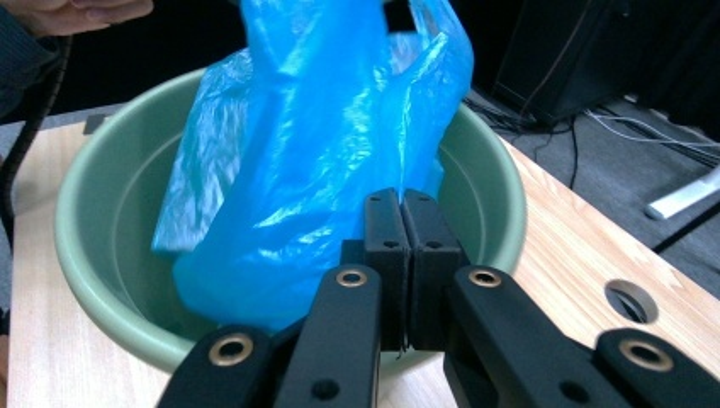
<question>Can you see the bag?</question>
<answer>Yes.</answer>
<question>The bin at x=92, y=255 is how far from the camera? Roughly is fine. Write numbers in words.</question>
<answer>One hundred forty-four millimetres.</answer>
